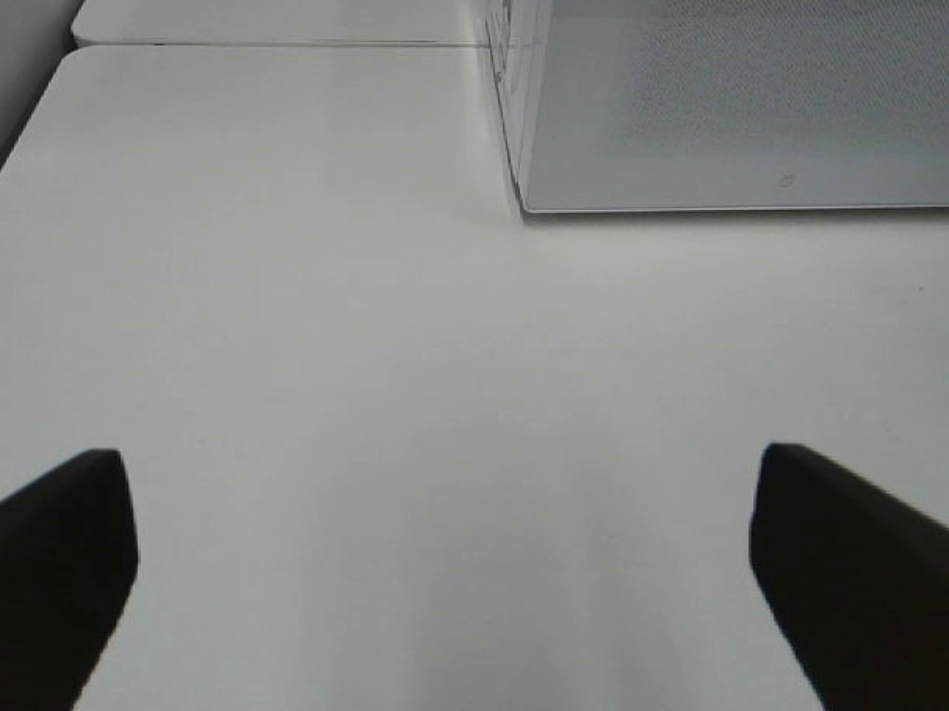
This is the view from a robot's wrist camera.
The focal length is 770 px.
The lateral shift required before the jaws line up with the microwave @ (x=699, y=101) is 15.3 cm to the right.
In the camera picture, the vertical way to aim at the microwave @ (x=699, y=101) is up.
